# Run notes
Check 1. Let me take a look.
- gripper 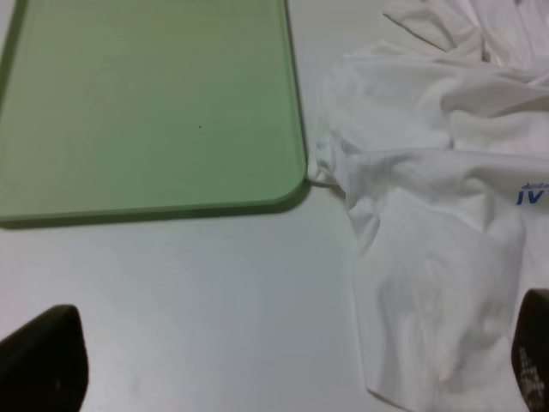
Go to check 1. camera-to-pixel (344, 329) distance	374mm.
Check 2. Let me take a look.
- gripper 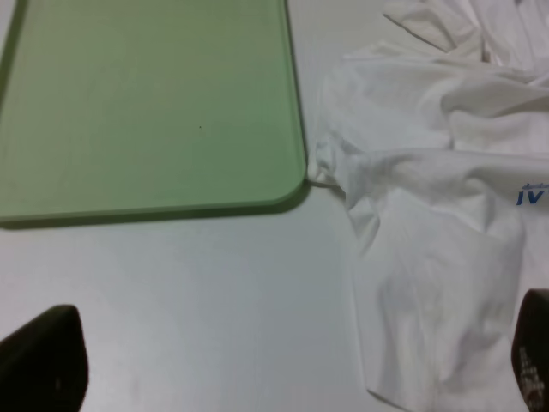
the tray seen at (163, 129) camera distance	468mm.
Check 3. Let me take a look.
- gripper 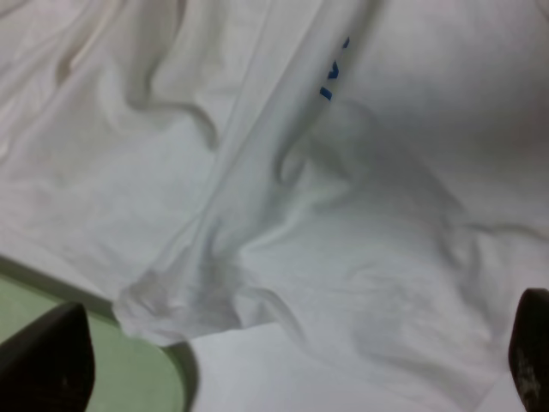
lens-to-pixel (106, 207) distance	303mm.
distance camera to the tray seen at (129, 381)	309mm.
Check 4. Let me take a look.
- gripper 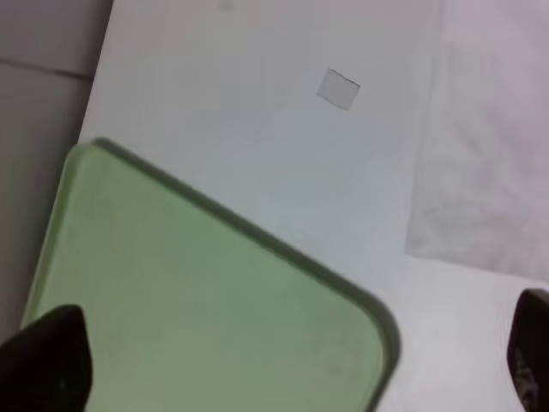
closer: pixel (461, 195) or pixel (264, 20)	Pixel (461, 195).
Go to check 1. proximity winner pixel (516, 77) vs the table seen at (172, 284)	The table seen at (172, 284).
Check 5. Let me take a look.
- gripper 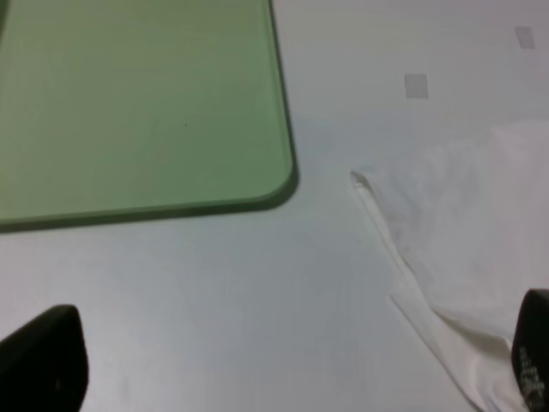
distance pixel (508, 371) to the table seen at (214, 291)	306mm.
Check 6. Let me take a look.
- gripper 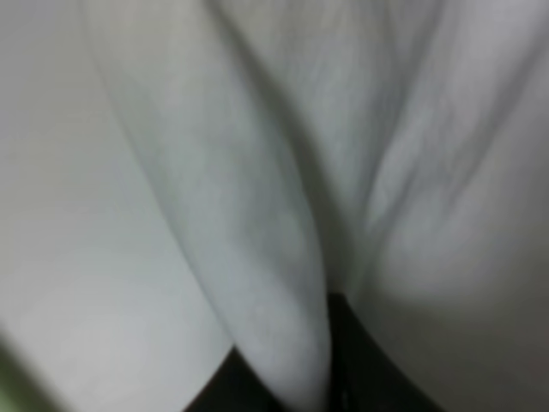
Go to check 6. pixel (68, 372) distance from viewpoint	160mm.
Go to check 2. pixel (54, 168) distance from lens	443mm.
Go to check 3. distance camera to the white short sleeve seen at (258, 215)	272mm.
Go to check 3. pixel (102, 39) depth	273mm.
